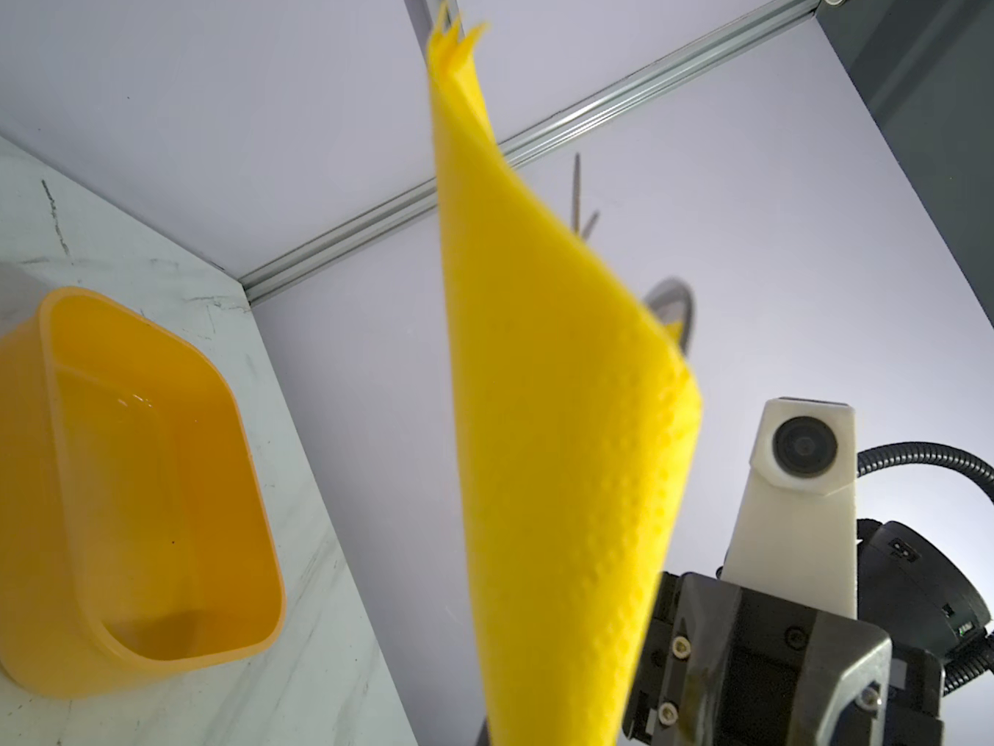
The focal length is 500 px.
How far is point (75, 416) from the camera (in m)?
0.357
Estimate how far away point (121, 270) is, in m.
0.477
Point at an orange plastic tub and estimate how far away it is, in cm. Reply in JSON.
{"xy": [128, 543], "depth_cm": 35.6}
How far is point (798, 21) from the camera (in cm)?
76.0
